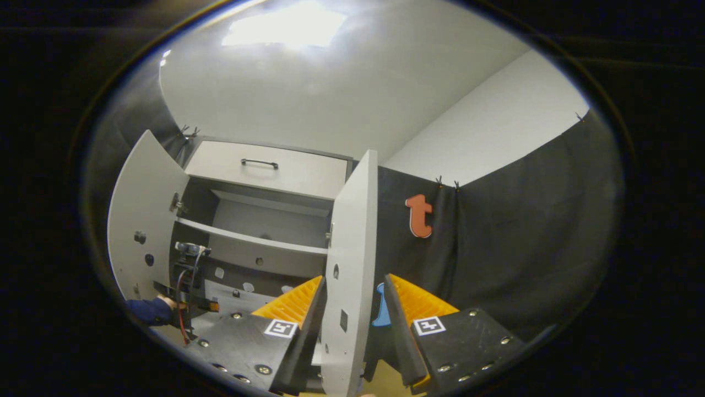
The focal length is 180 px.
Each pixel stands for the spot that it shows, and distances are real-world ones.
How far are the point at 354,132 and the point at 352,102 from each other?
0.47m

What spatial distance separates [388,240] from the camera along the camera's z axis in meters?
0.82

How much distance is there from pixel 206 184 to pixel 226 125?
1981 mm

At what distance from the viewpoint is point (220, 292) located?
19.05 inches

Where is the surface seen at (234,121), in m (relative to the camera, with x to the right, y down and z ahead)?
(-1.477, -1.146, 1.615)

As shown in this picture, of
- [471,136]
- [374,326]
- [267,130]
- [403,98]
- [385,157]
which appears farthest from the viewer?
[385,157]

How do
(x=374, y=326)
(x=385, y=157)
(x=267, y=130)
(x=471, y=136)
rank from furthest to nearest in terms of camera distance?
(x=385, y=157), (x=267, y=130), (x=471, y=136), (x=374, y=326)

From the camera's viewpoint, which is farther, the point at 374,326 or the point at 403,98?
the point at 403,98

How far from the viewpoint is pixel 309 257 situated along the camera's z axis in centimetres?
68.1

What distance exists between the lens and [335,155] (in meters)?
0.55

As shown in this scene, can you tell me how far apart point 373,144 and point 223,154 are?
202.4 centimetres

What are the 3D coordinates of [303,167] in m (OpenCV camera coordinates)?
(-0.148, -0.116, 0.499)

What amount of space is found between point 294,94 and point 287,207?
1520mm

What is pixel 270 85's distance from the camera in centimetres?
124.8

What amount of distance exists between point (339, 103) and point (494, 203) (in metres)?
1.74

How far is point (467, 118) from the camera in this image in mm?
1289

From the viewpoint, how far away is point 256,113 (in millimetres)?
1589

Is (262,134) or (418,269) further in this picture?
(262,134)

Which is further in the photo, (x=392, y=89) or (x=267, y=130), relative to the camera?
(x=267, y=130)

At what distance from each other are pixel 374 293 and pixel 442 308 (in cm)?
72.7

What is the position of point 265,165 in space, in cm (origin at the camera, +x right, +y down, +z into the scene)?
(-25.9, -12.5, 46.6)

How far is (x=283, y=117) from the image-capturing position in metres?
1.71

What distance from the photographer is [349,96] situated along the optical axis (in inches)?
59.87
